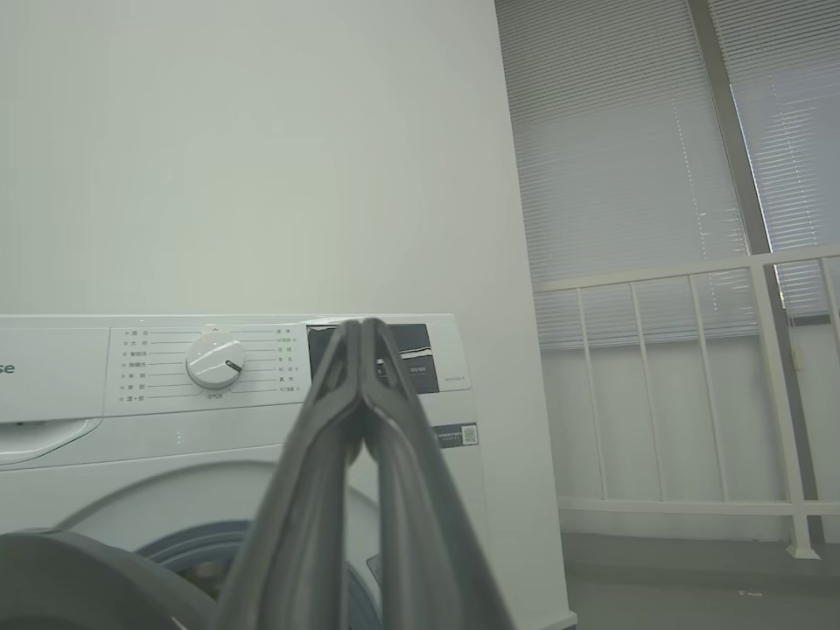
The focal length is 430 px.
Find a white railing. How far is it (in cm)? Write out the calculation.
Location: (798, 508)
Endpoints: (738, 258), (768, 515)
Apparent size = sqrt((768 - 738)^2 + (515 - 258)^2) = 259 px
Physical size ≈ 93.5 cm
Depth = focal length * physical size / apparent size = 430 * 93.5 / 259 = 155.2 cm
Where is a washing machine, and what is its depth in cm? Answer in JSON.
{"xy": [39, 421], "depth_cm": 37.4}
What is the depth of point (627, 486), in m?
1.71
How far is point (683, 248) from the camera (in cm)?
159.5
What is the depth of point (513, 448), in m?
1.24
